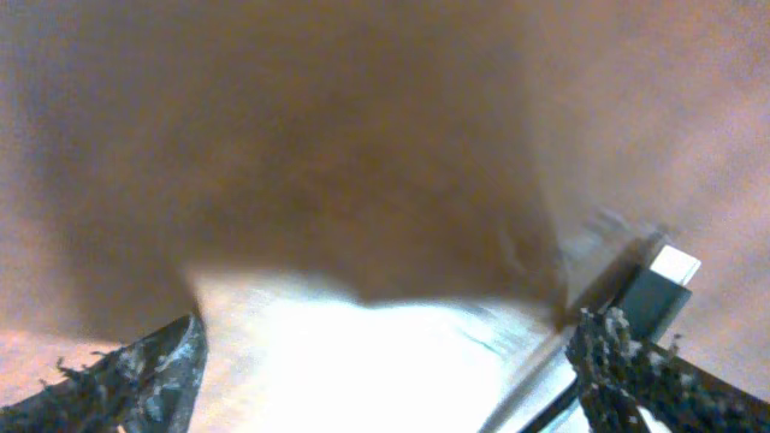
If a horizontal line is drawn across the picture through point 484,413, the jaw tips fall above it.
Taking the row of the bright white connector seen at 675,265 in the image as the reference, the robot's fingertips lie below it.
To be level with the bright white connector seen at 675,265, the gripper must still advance 14 mm.
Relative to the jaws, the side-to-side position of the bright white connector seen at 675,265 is 76 mm right.
